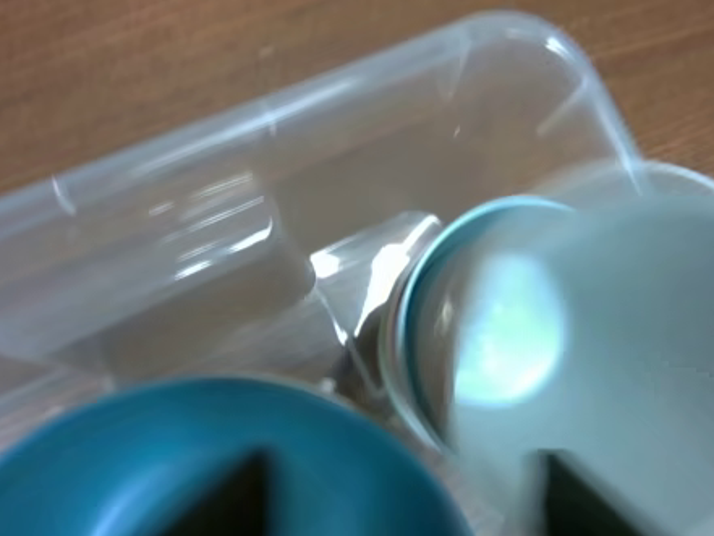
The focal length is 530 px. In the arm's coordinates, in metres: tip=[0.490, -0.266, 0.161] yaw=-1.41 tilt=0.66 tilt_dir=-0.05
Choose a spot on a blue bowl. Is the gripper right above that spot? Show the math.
Blue bowl: at (81, 493)
Spot straight below the gripper: (371, 433)
Error right in the picture: about -0.096 m
Error up in the picture: about -0.023 m
Picture right, in the arm's axes = (cos(yaw), sin(yaw)) = (cos(-1.41), sin(-1.41)) = (0.160, -0.987)
Picture up, in the arm's axes = (-sin(yaw), cos(yaw)) = (0.987, 0.160)
Move = error right * picture right + error up * picture up = -0.096 * (0.160, -0.987) + (-0.023) * (0.987, 0.160) = (-0.038, 0.091) m
Target = tip + move = (0.490, -0.266) + (-0.038, 0.091) = (0.452, -0.175) m
Length of the move = sqrt((-0.038)^2 + 0.091^2) = 0.099 m
Lined up (within 0.02 m)? 0.099 >= 0.02, so no
